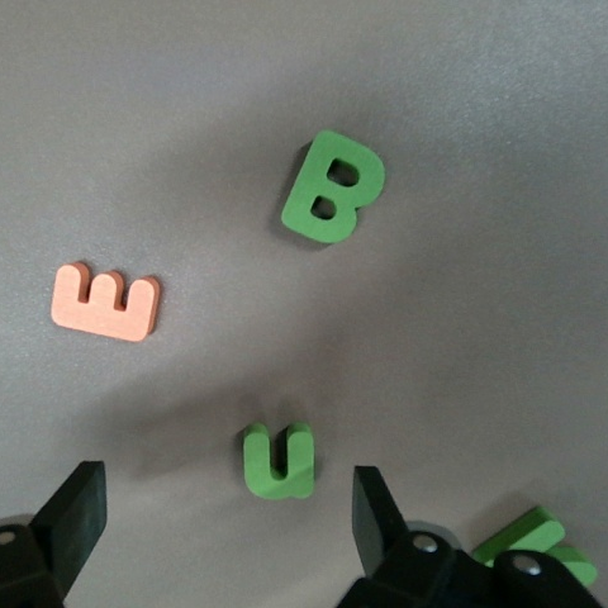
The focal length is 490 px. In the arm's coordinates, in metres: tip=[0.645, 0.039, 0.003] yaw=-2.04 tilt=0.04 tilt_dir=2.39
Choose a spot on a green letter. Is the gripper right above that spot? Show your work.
Green letter: pixel (333, 152)
Going straight down, the gripper lands at: (230, 484)
Offset right in the image ≈ 0.034 m
Offset up in the image ≈ 0.109 m
Image right, in the arm's axes = (cos(yaw), sin(yaw)) = (cos(-2.04), sin(-2.04)) = (-0.452, -0.892)
Image up, in the arm's axes = (-sin(yaw), cos(yaw)) = (0.892, -0.452)
Move = offset right * image right + offset up * image up = 0.034 * (-0.452, -0.892) + 0.109 * (0.892, -0.452) = (0.082, -0.080) m
Target = tip + move = (0.645, 0.039) + (0.082, -0.080) = (0.727, -0.041) m
Length of the move = sqrt(0.082^2 + (-0.080)^2) = 0.115 m
Lined up (within 0.02 m)? 0.115 >= 0.02, so no
